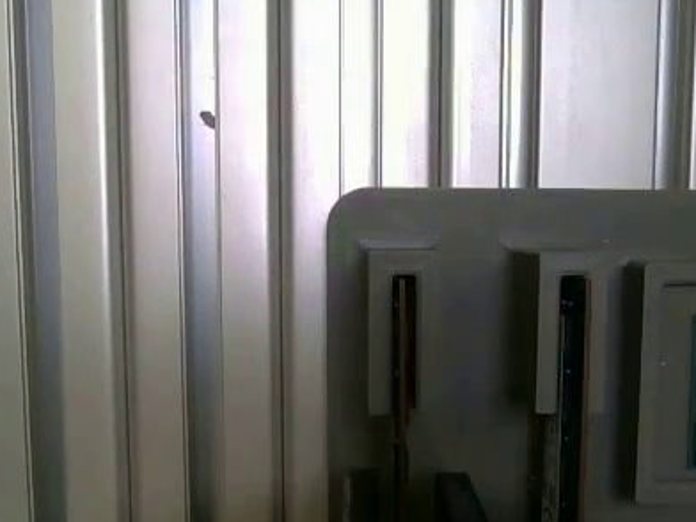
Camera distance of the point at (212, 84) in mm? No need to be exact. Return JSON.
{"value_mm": 174}
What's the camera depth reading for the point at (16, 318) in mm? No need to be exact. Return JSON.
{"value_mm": 175}
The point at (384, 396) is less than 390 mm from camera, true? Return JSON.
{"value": true}
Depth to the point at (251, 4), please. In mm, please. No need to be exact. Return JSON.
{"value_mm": 174}
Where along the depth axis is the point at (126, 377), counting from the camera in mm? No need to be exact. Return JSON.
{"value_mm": 176}
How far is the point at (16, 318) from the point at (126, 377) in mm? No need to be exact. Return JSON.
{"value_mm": 31}
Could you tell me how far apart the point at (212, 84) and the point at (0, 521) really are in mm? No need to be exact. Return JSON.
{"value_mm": 123}
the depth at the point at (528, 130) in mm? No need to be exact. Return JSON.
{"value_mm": 176}
